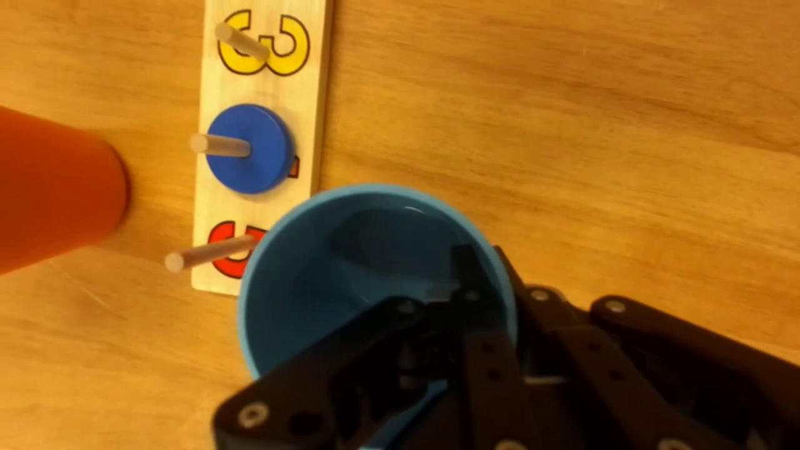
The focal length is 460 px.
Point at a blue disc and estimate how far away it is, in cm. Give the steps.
Location: (251, 174)
Opposite edges: (247, 193), (253, 104)
Apparent size = √((253 − 247)² + (193 − 104)²) = 89 px
Real size ≈ 3.8 cm
Distance = focal length × real size / apparent size = 460 × 3.8 / 89 = 19.6 cm
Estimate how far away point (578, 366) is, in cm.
9.1
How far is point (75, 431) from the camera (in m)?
0.25
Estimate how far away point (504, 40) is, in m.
0.20
